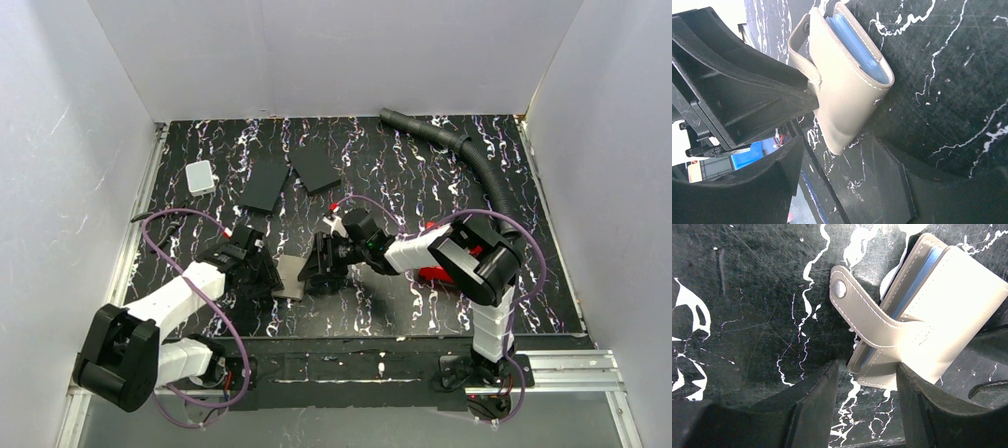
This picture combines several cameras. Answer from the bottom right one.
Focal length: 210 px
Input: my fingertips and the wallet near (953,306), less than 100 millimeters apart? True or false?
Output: True.
